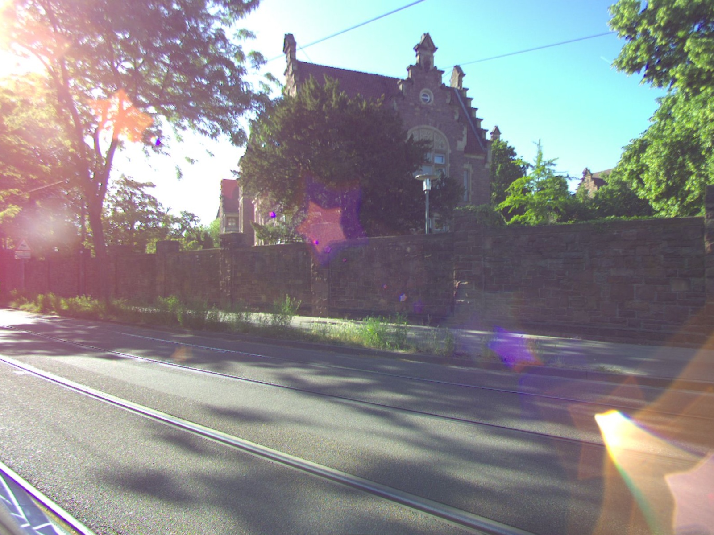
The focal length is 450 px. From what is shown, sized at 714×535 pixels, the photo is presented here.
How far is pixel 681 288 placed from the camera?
7.96 meters

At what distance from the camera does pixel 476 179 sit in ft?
123

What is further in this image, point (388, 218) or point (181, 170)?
point (181, 170)

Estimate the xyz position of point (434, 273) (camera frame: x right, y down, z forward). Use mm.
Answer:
(1942, 136, 11069)

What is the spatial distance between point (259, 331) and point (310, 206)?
11430 mm

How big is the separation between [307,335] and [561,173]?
43925mm

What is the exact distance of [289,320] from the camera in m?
9.95

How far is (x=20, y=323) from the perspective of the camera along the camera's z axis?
14.8m

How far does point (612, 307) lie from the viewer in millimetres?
8619

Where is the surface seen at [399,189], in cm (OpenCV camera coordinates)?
(184, -324, 1899)

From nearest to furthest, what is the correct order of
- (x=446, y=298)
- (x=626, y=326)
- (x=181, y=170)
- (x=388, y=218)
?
(x=626, y=326) < (x=446, y=298) < (x=388, y=218) < (x=181, y=170)

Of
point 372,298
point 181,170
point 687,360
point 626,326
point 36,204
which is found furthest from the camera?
point 36,204

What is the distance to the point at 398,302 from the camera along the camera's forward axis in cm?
1175

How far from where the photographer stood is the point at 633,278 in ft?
27.6

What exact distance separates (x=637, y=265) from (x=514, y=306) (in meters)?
2.47

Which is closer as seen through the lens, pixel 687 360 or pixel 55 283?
pixel 687 360

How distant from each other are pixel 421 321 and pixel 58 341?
346 inches

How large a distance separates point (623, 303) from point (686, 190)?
830 cm

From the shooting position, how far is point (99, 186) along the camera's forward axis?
15.2 m

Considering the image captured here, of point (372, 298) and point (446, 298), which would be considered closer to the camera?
point (446, 298)

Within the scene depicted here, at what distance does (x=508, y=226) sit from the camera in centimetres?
1038

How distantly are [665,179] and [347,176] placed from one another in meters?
11.0

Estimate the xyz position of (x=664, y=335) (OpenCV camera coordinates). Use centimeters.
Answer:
(555, 120, 800)
